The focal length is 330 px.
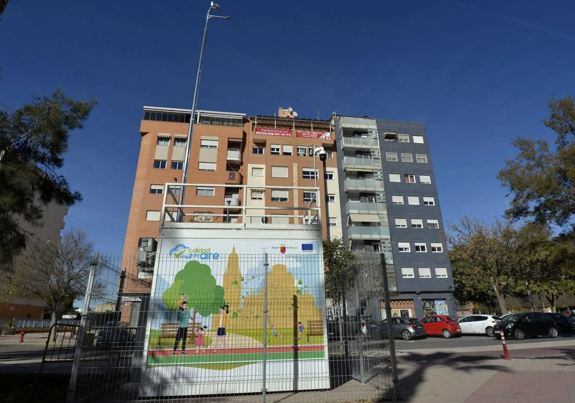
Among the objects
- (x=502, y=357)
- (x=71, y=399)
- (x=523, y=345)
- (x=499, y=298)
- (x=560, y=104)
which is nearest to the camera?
(x=71, y=399)

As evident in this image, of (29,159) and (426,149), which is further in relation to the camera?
(426,149)

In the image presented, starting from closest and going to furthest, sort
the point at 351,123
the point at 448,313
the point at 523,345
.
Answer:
the point at 523,345 < the point at 448,313 < the point at 351,123

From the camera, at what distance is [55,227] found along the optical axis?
5430 cm

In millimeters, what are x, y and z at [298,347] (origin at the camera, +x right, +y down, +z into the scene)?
(233, 3168, 7200)

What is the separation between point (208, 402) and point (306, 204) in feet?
108

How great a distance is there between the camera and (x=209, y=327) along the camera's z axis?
722 cm

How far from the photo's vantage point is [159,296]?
7271 millimetres

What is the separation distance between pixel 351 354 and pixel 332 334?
1487 mm

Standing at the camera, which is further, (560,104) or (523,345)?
(560,104)

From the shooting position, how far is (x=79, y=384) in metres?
6.33

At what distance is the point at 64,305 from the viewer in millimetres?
33917

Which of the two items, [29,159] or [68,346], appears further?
[29,159]

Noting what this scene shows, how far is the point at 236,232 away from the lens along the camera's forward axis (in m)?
8.21

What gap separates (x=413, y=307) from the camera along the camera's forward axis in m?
36.3

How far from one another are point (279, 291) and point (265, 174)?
32.2 metres

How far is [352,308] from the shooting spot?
8260 mm

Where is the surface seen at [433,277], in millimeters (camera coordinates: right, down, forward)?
(16564, 8593, 37645)

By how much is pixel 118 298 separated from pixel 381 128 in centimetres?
4284

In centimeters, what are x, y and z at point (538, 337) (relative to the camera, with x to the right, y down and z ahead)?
(1457, 790, 1935)

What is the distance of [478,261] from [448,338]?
1182cm

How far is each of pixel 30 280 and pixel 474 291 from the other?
49182mm

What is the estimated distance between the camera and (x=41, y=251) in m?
28.2
